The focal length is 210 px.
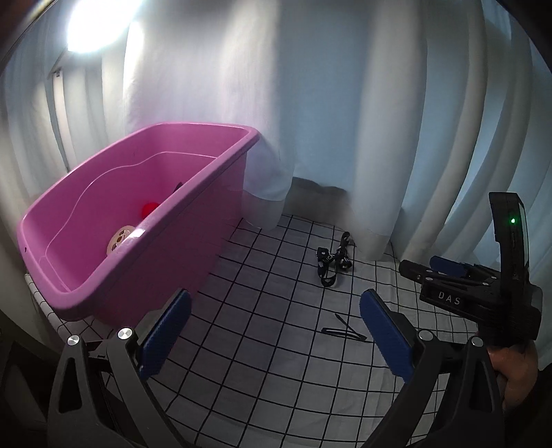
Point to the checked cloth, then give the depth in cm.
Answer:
[262,345], 25.5 cm

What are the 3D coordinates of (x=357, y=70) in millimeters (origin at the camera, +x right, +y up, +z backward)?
(132, 256, -242)

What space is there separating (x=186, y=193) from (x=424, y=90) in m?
0.293

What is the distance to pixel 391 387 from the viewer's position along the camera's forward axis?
8.12 inches

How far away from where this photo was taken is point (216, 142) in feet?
1.104

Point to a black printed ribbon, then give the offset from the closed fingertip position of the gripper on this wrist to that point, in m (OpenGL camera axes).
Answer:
(333, 264), offset (0.104, -0.023, -0.228)

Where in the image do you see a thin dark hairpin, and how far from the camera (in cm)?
(357,335), 26.9 cm

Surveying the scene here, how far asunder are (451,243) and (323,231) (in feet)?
0.861

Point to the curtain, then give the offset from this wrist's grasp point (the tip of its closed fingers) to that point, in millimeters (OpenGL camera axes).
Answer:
[345, 103], offset (117, 245, -158)

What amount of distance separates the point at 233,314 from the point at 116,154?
0.336m

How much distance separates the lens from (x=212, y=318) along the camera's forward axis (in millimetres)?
273

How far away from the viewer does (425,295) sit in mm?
135

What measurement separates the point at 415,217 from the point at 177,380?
451mm

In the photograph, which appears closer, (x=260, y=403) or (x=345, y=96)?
(x=260, y=403)

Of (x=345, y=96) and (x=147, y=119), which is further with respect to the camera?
(x=147, y=119)

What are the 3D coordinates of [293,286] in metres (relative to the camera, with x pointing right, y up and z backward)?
(0.029, -0.087, -0.327)

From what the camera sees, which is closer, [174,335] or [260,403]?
[174,335]

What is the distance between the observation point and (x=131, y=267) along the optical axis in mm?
133

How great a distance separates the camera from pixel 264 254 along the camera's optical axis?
36.7 centimetres

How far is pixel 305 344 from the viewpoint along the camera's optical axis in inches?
10.20

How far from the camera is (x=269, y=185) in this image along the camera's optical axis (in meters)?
0.354
